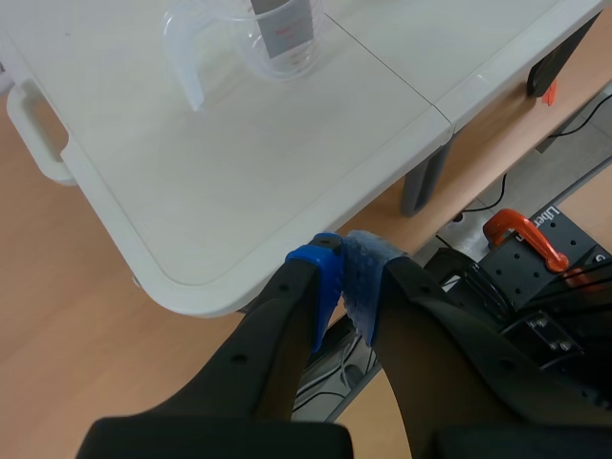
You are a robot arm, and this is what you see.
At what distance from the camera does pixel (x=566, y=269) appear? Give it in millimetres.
Depth: 433 mm.
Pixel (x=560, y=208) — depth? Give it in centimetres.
Maybe 46.1 cm.
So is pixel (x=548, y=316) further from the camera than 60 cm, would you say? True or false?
false
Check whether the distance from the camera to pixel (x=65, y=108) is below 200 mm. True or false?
false
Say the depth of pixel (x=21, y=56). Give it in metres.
It's 0.398 m away.
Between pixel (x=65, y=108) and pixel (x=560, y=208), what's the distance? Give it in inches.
Roughly 22.4 in.
